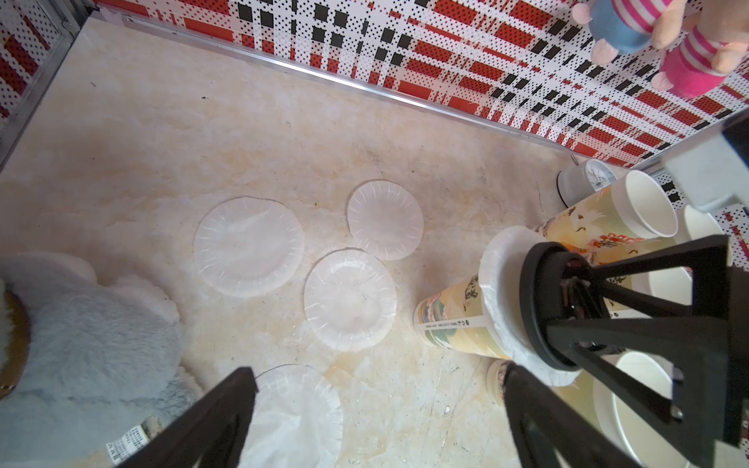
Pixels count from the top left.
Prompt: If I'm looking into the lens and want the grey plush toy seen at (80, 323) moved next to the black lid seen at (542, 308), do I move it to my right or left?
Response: left

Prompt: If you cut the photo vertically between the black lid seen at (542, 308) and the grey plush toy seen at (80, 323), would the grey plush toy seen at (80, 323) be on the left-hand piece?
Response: yes

